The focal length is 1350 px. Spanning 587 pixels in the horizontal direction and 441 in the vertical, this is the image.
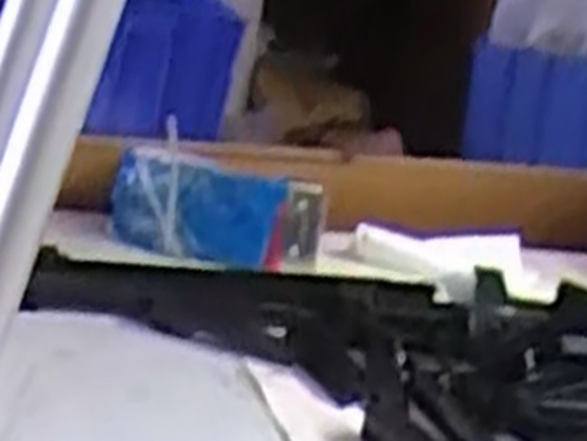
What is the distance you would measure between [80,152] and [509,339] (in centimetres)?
44.7

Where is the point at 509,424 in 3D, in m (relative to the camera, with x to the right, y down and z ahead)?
(0.120, 0.114, 0.770)

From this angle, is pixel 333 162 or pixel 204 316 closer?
pixel 204 316

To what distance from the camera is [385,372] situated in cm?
84.1

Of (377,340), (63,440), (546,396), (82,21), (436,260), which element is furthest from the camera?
(436,260)

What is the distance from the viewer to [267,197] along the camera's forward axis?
101.0 centimetres

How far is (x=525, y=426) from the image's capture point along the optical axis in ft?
2.522

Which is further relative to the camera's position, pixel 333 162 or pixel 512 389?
pixel 333 162

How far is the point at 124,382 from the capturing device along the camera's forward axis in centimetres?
78.7

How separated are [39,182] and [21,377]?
405 mm

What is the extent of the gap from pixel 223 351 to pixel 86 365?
10.9cm

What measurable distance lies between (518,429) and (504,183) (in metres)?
0.596

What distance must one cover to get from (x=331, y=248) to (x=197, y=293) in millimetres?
244

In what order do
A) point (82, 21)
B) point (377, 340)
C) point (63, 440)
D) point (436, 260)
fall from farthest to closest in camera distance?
1. point (436, 260)
2. point (377, 340)
3. point (63, 440)
4. point (82, 21)

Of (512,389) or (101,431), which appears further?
(512,389)

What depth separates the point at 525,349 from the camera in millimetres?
824

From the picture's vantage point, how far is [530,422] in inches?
30.29

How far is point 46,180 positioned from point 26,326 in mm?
498

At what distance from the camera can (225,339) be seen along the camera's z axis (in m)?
0.892

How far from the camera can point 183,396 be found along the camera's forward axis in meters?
0.782

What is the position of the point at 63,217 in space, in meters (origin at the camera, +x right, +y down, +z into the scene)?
(-0.195, -0.003, 1.138)

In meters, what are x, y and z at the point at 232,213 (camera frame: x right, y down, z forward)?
(-0.046, -0.005, 1.014)

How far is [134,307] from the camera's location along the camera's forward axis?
0.894 m
